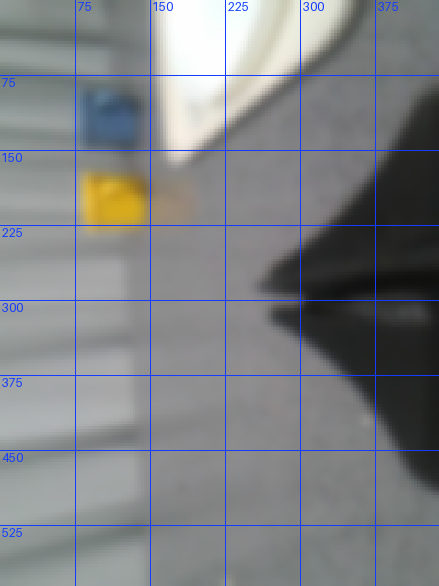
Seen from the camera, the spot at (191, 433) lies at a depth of 47.7 cm.
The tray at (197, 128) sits 39.5 cm from the camera.
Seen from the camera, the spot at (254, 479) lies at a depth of 34.8 cm.
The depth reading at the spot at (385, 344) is 6.6 cm.
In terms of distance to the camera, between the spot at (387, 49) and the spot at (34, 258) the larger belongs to the spot at (34, 258).
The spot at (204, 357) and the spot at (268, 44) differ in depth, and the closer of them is the spot at (268, 44).
